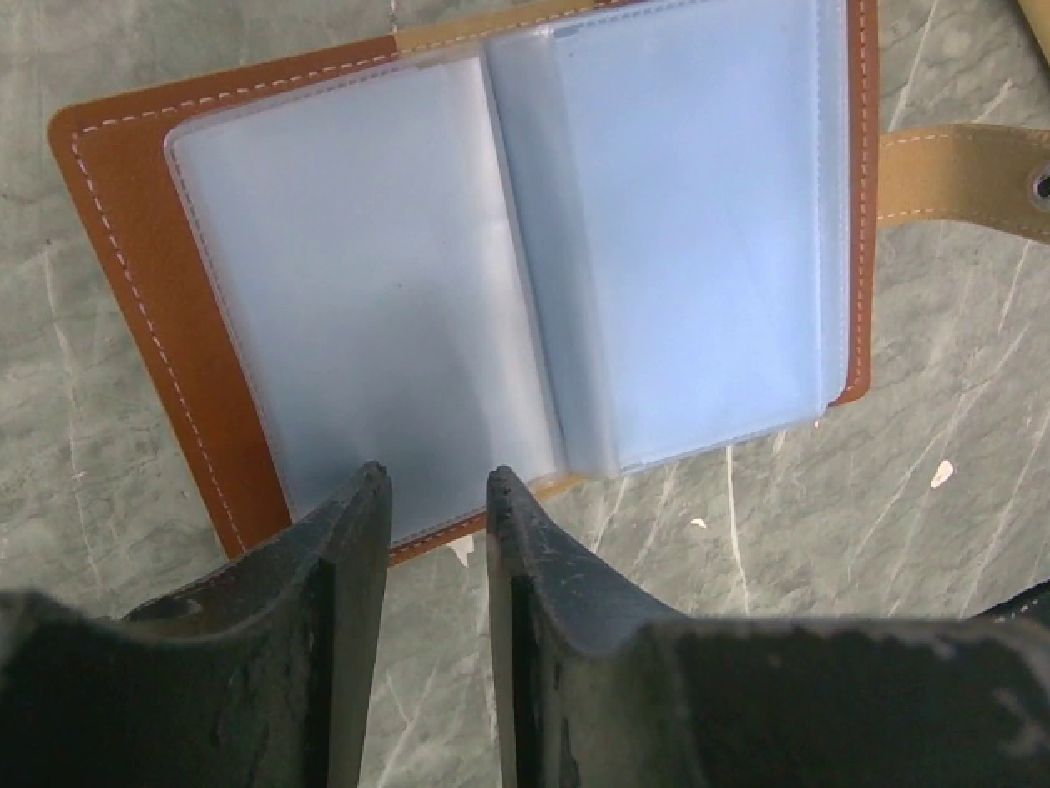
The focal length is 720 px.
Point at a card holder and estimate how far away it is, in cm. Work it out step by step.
Location: (484, 237)
Opposite edges: (144, 352), (877, 189)
Size in pixels = √((877 - 144)² + (352 - 189)²) = 751 px
True size ≈ 15.0 cm
Distance from the camera = focal length × true size / size in pixels = 720 × 15.0 / 751 = 14.4 cm
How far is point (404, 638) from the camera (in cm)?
17.2
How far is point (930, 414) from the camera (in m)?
0.228
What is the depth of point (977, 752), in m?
0.030
